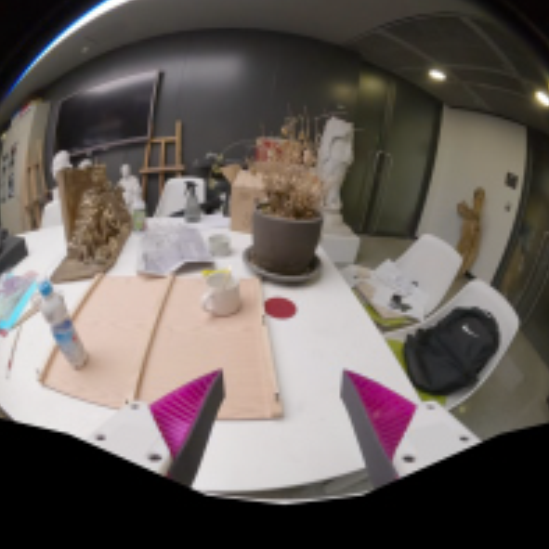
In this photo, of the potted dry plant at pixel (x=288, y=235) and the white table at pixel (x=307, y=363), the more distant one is the potted dry plant.
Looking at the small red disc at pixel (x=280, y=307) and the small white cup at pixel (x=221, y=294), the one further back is the small red disc.
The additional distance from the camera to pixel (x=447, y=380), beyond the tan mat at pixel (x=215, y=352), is one hundred seventy-seven millimetres.
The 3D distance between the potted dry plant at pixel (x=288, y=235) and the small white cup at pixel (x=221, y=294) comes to two hundred sixty-one millimetres.
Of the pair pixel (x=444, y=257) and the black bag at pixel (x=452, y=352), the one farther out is pixel (x=444, y=257).
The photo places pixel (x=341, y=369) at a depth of four hundred ninety-one millimetres.
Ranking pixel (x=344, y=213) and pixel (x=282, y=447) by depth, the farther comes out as pixel (x=344, y=213).
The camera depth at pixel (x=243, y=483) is two hundred sixty-four millimetres.
